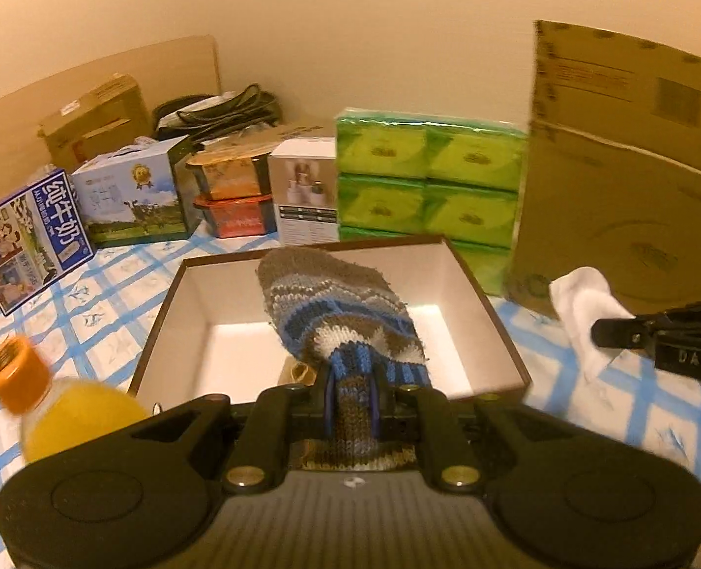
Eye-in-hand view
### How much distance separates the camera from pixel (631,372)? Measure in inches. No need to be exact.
15 in.

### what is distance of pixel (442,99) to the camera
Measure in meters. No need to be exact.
0.96 m.

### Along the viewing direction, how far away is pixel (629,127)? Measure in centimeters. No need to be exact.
29 cm.

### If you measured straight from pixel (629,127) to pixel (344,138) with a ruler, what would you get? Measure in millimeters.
374 mm.

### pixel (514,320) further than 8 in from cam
Yes.

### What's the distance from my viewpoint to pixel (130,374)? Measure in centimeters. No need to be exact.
43 cm.

